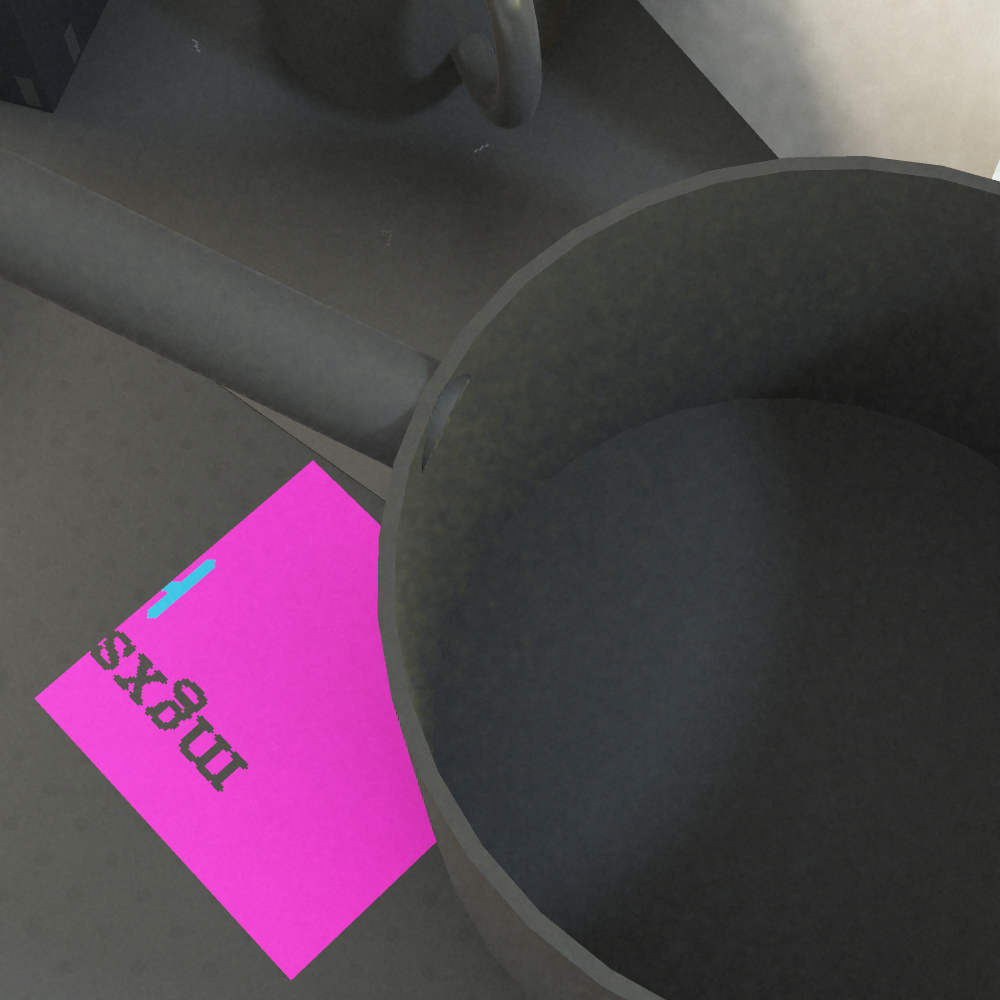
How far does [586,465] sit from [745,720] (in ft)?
0.230

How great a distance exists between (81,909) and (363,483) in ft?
0.374

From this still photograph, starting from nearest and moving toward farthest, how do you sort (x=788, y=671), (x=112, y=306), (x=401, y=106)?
(x=112, y=306), (x=788, y=671), (x=401, y=106)

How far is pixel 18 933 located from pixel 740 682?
164 mm

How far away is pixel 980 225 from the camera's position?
1.174ft

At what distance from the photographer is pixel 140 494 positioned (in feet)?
1.412

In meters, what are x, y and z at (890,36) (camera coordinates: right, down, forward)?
(0.083, -0.098, 0.390)

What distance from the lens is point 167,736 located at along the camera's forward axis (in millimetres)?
407

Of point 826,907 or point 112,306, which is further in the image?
point 826,907

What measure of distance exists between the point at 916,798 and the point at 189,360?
180mm

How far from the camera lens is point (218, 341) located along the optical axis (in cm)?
33.3

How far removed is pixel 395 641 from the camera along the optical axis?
1.029ft

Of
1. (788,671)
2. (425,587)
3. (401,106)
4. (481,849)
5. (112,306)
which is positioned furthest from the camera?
(401,106)

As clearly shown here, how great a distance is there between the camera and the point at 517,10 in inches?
15.52

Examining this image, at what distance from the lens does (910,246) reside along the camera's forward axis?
0.371 metres

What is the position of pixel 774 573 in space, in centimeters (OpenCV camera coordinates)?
(6.2, 1.7, 41.5)

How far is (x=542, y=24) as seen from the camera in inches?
18.31

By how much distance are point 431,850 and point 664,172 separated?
181mm

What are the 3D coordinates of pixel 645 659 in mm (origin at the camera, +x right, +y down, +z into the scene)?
(32, 35, 407)

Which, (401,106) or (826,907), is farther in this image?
(401,106)

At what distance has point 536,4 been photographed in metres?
0.455

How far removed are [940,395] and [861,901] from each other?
114 mm

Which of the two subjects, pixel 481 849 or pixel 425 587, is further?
pixel 425 587
